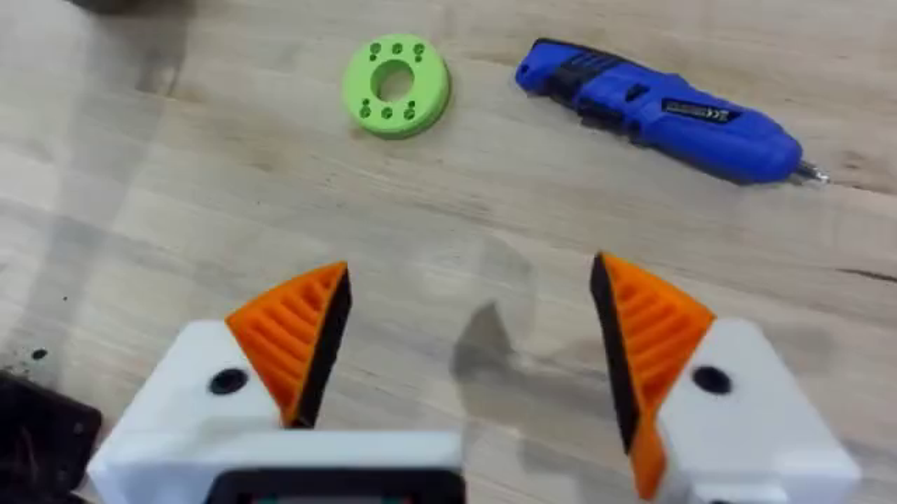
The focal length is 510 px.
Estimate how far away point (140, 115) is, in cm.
49.9
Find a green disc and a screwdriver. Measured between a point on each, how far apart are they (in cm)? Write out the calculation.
Green disc: pixel (397, 86), depth ≈ 44.4 cm
Screwdriver: pixel (659, 108), depth ≈ 35.8 cm
Offset in the image plane ≈ 19.7 cm
Depth offset = 44.4 - 35.8 = 8.6 cm
Straight-line distance = √(offset in the image plane² + depth offset²) = √(19.7² + 8.6²) = 21.5 cm
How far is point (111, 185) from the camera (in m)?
0.492
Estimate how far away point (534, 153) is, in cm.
41.3
